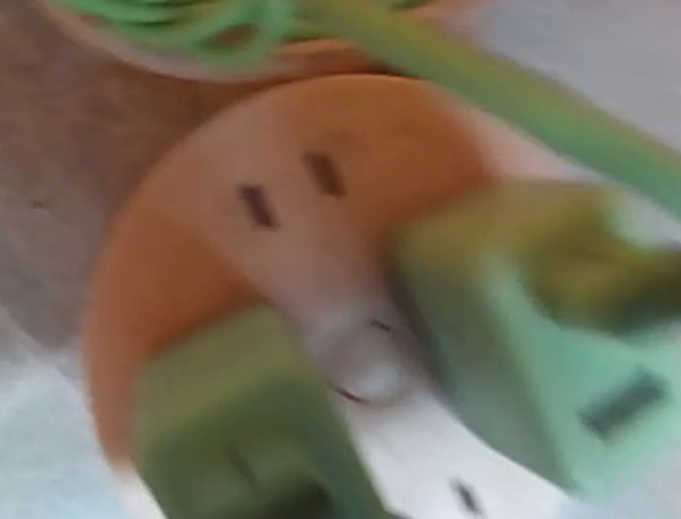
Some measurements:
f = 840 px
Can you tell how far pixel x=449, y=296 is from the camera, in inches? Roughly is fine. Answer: 5 in
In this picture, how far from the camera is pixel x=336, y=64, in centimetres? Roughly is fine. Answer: 16 cm
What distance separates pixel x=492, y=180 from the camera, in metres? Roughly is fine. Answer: 0.15 m
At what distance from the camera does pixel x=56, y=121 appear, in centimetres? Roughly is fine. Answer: 16 cm
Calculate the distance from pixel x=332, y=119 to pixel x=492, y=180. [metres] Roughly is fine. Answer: 0.03 m
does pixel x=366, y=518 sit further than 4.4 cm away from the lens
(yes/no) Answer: yes
